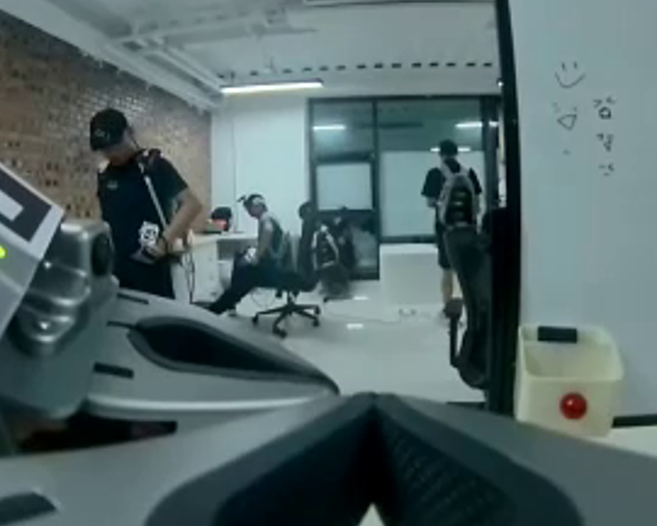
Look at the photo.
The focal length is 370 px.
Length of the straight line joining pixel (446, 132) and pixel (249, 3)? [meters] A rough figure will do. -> 2.30
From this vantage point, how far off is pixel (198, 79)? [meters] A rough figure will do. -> 3.61
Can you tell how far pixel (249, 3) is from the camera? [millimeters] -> 2453
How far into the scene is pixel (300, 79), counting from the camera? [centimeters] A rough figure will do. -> 374
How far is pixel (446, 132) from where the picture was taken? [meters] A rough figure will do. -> 3.54
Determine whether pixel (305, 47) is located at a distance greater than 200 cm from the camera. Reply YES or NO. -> YES
